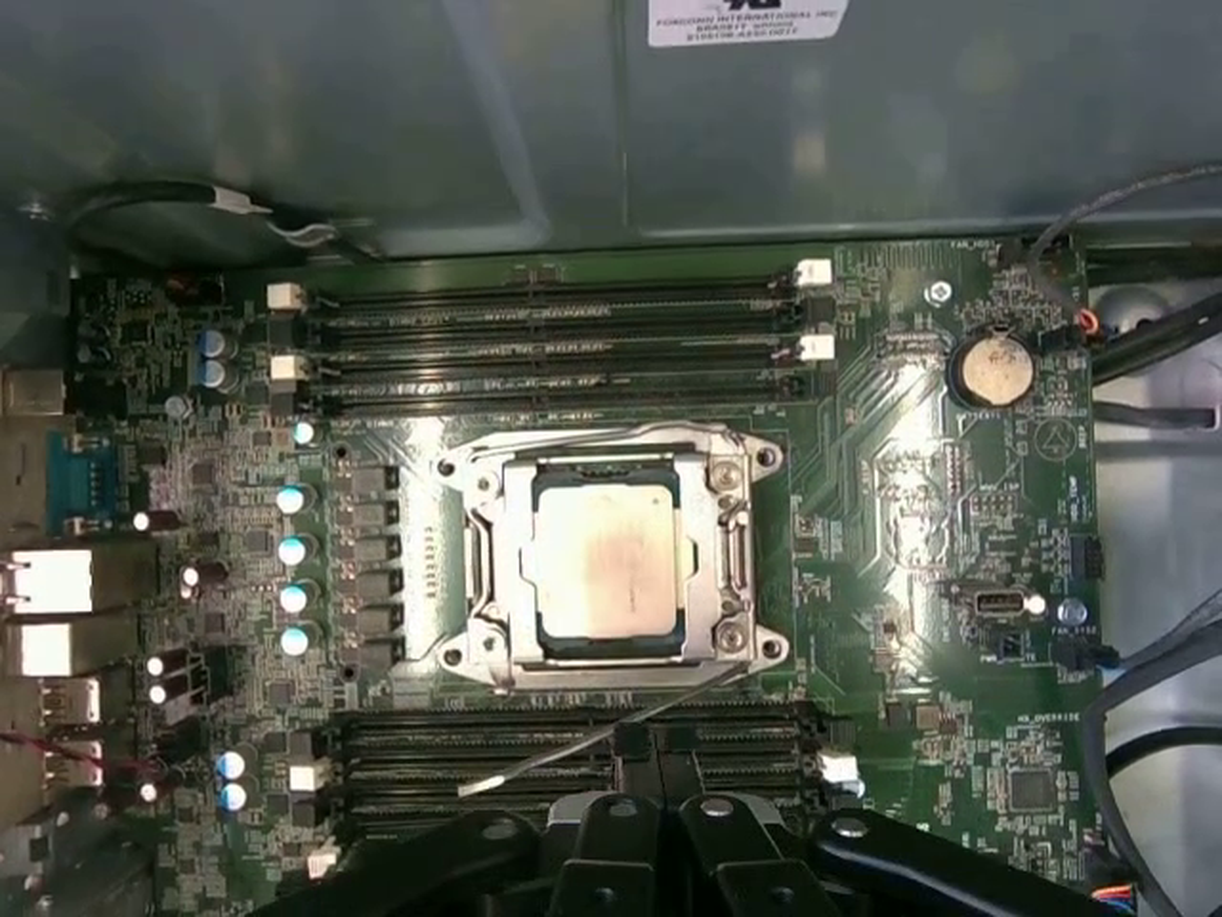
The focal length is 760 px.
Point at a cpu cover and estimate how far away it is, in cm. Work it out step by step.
Position in the image: (501, 545)
Opposite edges: (466, 559), (753, 553)
Span in the image = √((753 − 466)² + (559 − 553)²) = 287 px
Actual span ≈ 8.2 cm
Distance = focal length × actual span / span in the image = 760 × 8.2 / 287 = 21.7 cm
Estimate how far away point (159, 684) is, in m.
0.215
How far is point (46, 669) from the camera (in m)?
0.200
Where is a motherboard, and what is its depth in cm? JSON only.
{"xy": [898, 575], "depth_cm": 22.1}
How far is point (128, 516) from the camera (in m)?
0.228
